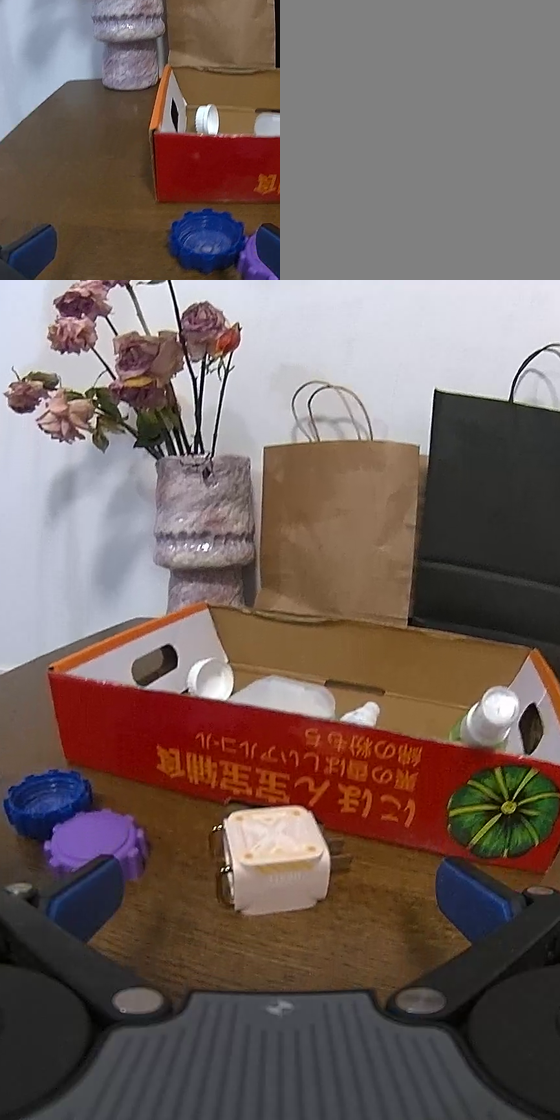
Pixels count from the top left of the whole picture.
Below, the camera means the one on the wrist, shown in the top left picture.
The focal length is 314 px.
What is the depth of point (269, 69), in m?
0.43
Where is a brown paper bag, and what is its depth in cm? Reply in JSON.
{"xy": [218, 8], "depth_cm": 52.7}
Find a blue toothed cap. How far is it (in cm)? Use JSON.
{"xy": [206, 241], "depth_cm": 21.7}
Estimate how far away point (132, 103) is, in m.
0.51
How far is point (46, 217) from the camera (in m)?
0.27
